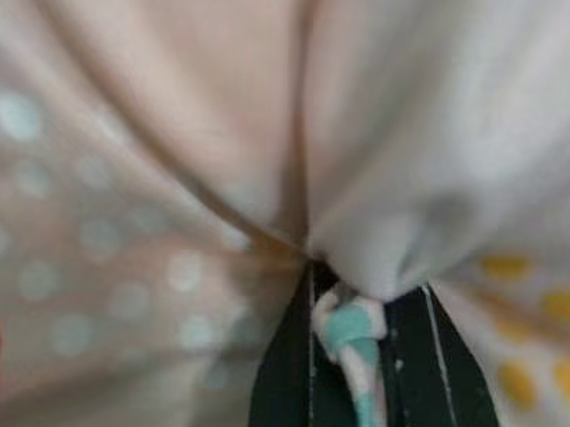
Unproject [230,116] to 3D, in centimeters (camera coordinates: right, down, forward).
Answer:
(-0.8, -1.4, 8.2)

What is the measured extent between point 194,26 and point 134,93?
1.3cm

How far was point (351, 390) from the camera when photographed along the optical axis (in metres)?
0.072

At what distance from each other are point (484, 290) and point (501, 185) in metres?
0.023

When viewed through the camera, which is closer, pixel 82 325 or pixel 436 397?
pixel 436 397

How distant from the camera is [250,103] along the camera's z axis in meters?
0.080

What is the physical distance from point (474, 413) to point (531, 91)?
0.120 feet

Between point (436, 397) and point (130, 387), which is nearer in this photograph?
point (436, 397)

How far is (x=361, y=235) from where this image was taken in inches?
2.98

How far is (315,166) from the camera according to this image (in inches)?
3.20

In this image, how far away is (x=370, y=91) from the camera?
0.072 metres

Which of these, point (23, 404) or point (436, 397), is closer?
point (436, 397)

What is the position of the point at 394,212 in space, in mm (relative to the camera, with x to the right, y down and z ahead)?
(14, 0, 73)

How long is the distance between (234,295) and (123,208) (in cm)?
2.1

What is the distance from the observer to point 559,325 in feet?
0.273

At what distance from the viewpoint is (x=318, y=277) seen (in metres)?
0.077

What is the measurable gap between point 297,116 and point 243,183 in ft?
0.044

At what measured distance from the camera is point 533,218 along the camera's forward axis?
0.248 ft

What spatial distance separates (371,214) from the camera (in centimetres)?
7.5

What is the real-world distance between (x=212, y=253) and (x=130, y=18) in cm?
3.6

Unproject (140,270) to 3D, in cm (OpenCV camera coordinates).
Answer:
(-2.2, 0.9, 9.3)
